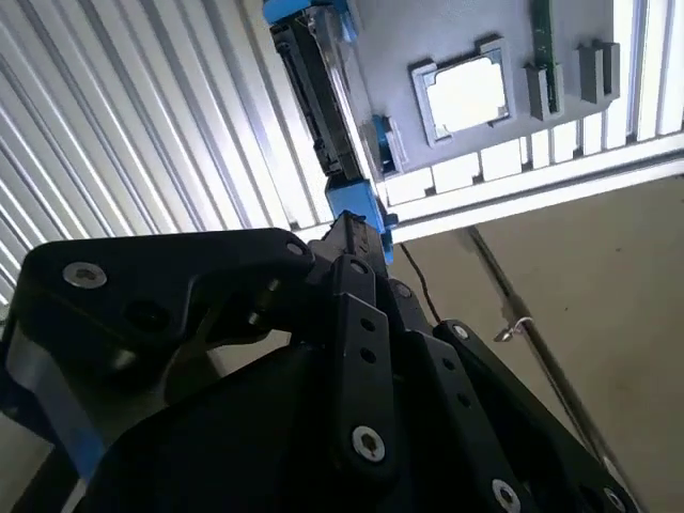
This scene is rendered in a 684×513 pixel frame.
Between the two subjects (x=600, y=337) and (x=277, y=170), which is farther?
(x=600, y=337)

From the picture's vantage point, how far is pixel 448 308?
140.5 cm

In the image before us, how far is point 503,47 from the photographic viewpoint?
28.2 centimetres

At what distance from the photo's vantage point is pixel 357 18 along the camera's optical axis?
0.906ft

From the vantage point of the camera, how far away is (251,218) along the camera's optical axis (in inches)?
14.45

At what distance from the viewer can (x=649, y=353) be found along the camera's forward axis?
1440mm

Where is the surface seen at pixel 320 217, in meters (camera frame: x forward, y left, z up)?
(0.365, 0.017, 0.032)

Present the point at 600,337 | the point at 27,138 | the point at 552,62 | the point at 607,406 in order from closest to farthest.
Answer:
the point at 552,62
the point at 27,138
the point at 600,337
the point at 607,406

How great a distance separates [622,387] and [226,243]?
1.84 meters

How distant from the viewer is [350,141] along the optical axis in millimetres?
174

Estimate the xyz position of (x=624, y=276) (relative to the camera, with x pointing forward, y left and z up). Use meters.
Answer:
(1.293, -0.877, -0.067)

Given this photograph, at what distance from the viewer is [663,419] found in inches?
62.42

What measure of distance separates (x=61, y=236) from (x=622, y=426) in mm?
1952

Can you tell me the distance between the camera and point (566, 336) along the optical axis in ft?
4.70

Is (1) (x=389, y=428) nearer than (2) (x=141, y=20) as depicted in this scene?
Yes

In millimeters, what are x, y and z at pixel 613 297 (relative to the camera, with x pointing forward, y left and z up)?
(1338, -873, -137)

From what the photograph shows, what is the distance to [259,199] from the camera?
357mm

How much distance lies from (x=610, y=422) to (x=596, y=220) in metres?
0.91

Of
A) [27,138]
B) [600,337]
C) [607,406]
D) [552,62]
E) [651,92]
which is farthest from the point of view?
[607,406]

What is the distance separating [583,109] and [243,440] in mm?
328

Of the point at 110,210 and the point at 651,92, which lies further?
the point at 110,210

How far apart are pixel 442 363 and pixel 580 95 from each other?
28.4cm

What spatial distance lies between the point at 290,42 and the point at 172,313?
120mm
